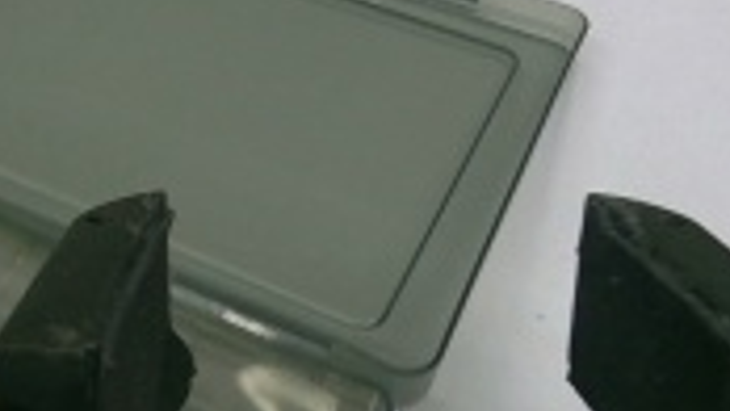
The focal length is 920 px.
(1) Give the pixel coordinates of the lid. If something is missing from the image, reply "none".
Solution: (x=140, y=102)
